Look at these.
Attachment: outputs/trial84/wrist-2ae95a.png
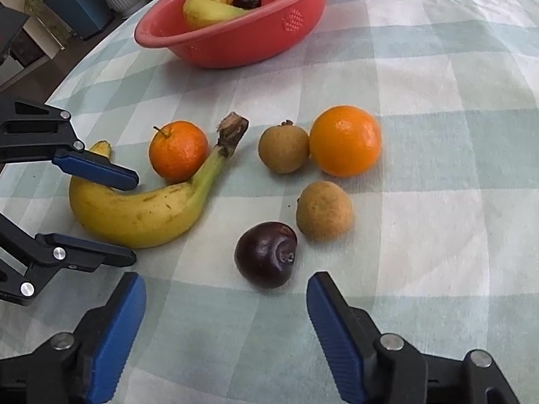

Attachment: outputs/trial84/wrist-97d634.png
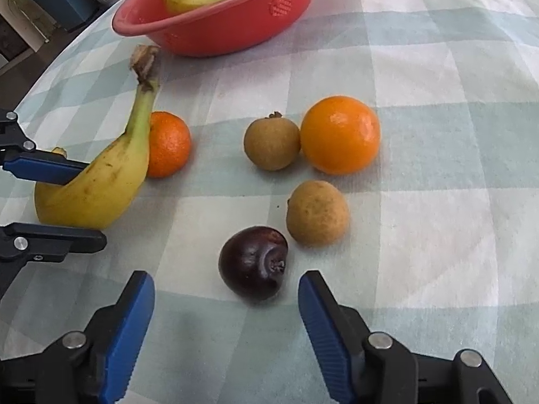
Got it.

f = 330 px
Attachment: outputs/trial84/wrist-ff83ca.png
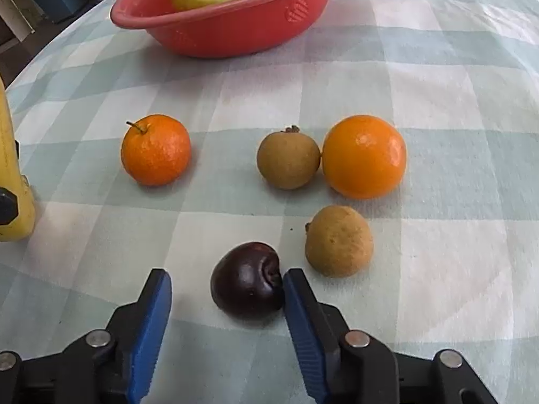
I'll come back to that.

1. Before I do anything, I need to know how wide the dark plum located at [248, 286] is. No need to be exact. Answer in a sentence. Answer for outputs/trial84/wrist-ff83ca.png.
The real width of the dark plum located at [248, 286] is roughly 27 mm.
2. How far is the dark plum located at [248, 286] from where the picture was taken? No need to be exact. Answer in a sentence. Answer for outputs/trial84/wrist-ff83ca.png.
The distance between the lens and the dark plum located at [248, 286] is 110 mm.
